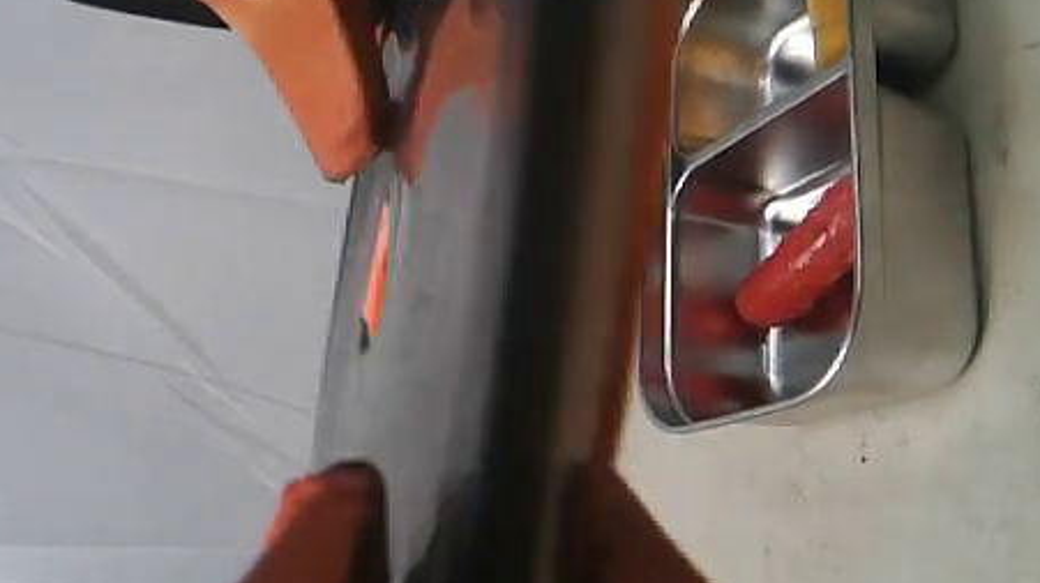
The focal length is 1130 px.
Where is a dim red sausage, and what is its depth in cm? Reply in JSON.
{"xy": [810, 263], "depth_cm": 47.2}
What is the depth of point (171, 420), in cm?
78.1
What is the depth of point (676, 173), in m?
0.534
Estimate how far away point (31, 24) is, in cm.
80.2
